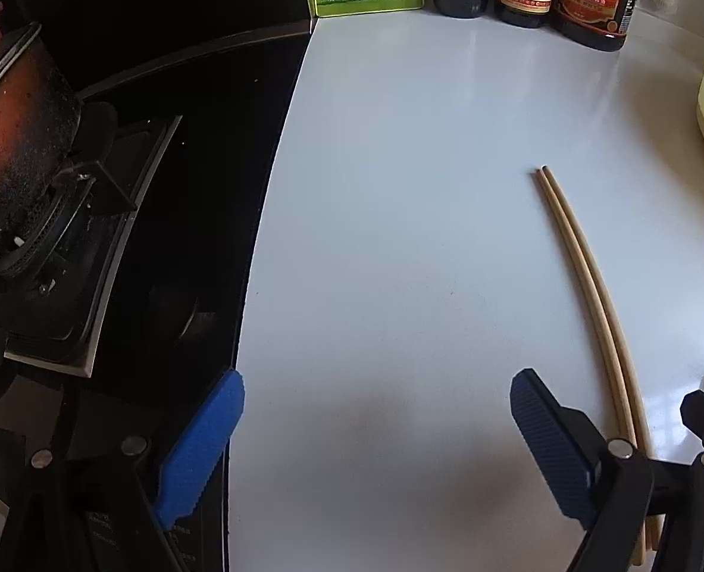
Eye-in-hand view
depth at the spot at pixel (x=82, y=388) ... 179 millimetres.
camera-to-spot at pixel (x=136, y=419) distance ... 169 millimetres.
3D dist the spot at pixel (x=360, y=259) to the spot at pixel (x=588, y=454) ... 147 millimetres.
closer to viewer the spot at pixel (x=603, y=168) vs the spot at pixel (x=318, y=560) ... The spot at pixel (x=318, y=560).
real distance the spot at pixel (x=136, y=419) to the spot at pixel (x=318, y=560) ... 121 millimetres.
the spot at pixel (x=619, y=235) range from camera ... 179 millimetres.
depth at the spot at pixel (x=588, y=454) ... 65 millimetres.
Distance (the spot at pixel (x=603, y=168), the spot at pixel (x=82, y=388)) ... 382 millimetres.
